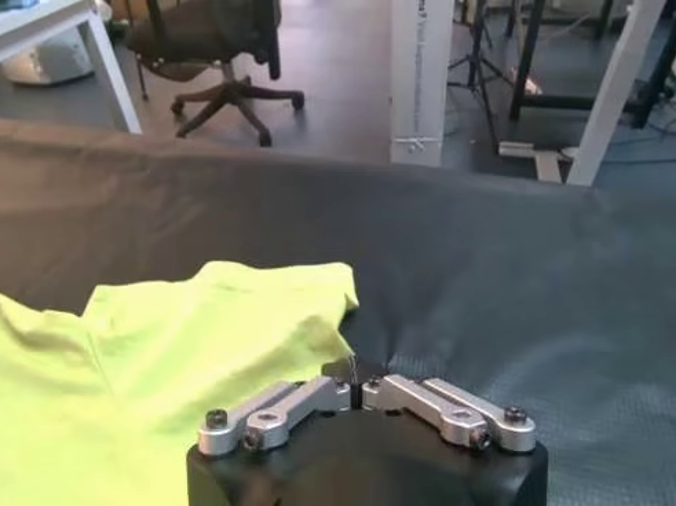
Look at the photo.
I want to know how far the shirt at (91, 385) is from the camera.
A: 49 cm
B: 23 cm
B
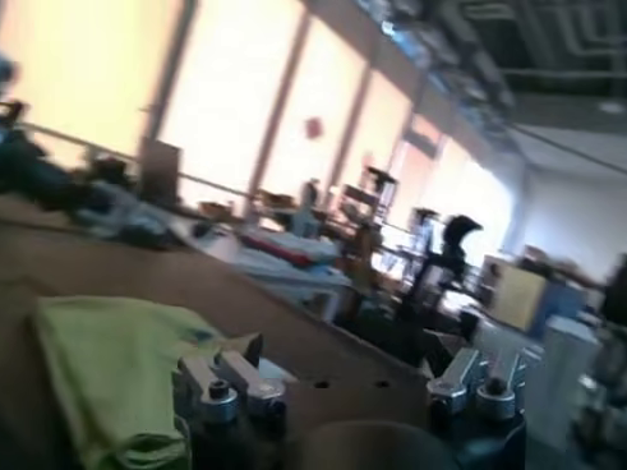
I want to know how far the point at (141, 92) is from the camera.
A: 435 cm
B: 208 cm
C: 301 cm
C
